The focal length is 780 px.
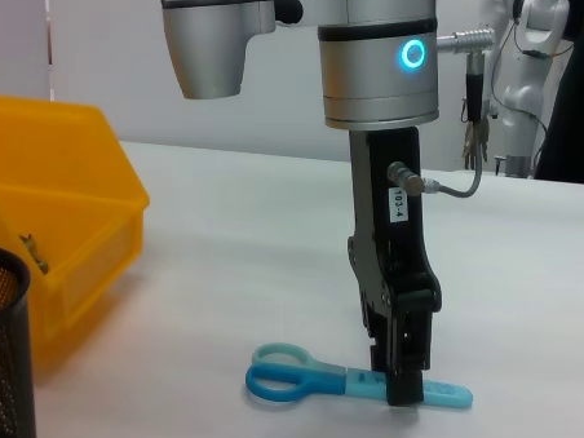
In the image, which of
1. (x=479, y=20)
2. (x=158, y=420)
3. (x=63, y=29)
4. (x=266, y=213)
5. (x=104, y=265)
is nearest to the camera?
(x=158, y=420)

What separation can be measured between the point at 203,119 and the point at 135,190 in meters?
0.351

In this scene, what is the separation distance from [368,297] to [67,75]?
1.891ft

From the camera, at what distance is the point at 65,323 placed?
1.400 ft

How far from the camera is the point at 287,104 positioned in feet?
2.771

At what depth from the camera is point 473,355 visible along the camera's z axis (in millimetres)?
484

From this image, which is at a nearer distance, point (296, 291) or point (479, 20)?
point (296, 291)

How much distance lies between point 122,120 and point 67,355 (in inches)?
18.02

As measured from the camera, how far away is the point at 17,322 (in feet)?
1.004

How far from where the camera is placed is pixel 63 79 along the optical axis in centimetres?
85.8

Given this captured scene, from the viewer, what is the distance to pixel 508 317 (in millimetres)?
533

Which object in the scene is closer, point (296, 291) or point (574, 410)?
point (574, 410)

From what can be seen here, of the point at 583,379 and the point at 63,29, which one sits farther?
the point at 63,29

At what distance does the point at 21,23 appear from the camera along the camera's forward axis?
0.789 meters

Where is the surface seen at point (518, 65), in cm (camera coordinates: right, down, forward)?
(56.8, -38.6, 197.8)

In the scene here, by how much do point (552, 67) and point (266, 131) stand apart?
4.642ft

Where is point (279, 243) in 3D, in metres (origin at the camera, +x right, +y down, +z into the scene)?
(-0.010, 0.020, 0.625)

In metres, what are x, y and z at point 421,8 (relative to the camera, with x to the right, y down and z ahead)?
(0.054, -0.087, 0.325)

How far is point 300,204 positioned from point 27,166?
0.848ft

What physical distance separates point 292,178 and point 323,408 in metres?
0.374

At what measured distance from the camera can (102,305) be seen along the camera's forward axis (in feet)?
1.688

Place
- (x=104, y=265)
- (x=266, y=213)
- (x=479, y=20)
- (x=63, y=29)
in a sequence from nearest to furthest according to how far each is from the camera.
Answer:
(x=104, y=265)
(x=266, y=213)
(x=63, y=29)
(x=479, y=20)

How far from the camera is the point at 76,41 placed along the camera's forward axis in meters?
0.841
